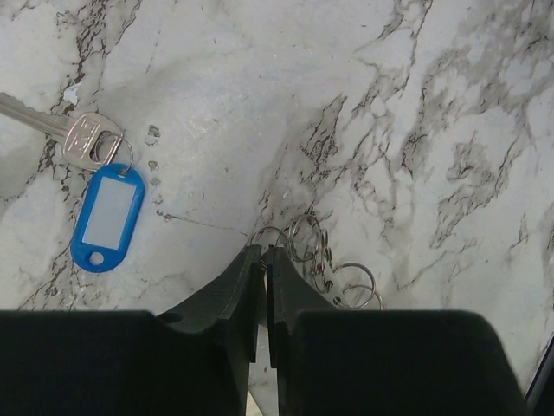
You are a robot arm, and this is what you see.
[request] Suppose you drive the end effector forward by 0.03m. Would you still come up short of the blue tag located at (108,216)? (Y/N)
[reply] N
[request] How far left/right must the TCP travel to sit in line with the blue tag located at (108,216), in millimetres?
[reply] Measured sideways from the fingers, the position of the blue tag located at (108,216) is 69mm left.
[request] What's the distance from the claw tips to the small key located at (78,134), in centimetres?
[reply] Measured at the fingertips, my distance to the small key located at (78,134) is 9.6cm.
